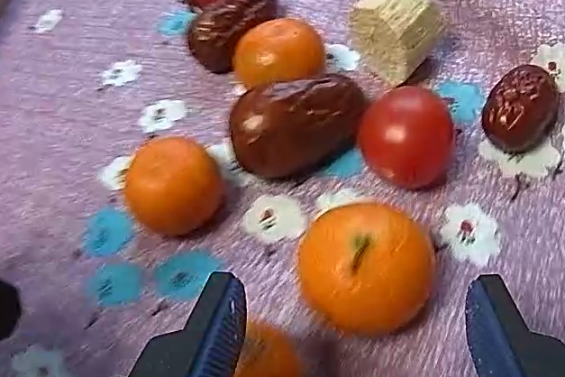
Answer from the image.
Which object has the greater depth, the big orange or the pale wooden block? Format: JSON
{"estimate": "pale wooden block"}

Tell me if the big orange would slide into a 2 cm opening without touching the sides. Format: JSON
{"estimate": false}

